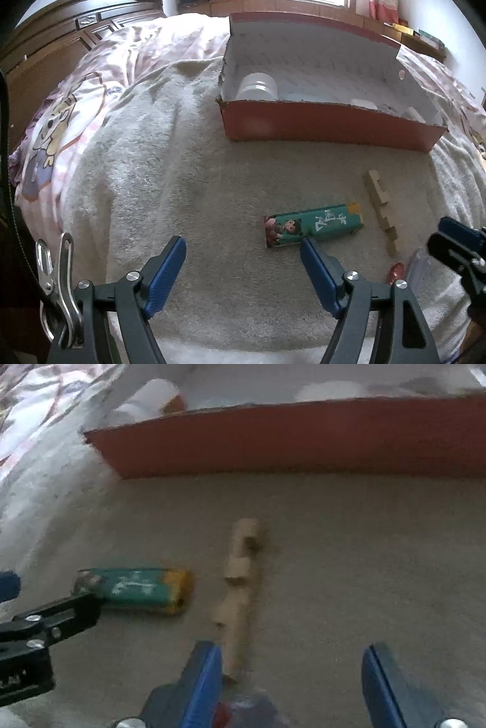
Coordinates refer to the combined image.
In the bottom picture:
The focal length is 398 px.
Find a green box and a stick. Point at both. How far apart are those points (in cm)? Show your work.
Green box: at (137, 591), depth ≈ 18.9 cm
Stick: at (241, 594), depth ≈ 17.6 cm
Gap in the image plane ≈ 5.5 cm
Depth gap = 18.9 − 17.6 = 1.3 cm
Straight-line distance = √(gap in the image plane² + depth gap²) = √(5.5² + 1.3²) = 5.7 cm
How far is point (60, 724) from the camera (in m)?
0.172
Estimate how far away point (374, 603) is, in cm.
15.9
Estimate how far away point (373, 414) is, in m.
0.159
